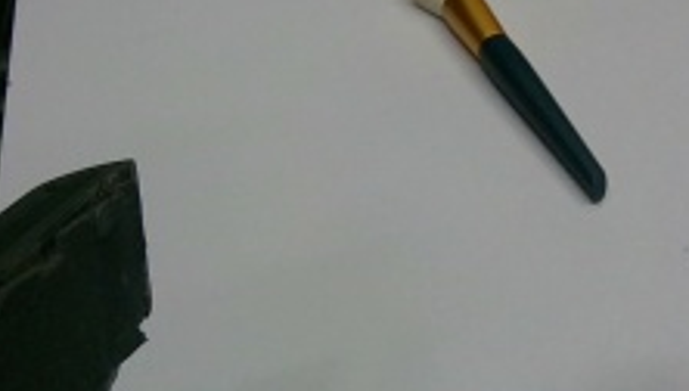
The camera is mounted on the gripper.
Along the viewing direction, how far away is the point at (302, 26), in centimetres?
Approx. 35 centimetres
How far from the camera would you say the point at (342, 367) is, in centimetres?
Approx. 20 centimetres
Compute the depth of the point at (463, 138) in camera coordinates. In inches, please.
Approx. 11 inches
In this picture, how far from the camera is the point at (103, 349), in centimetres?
Approx. 8 centimetres
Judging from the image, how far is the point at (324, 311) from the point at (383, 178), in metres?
Approx. 0.07 metres
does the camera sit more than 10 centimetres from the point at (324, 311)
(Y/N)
Y
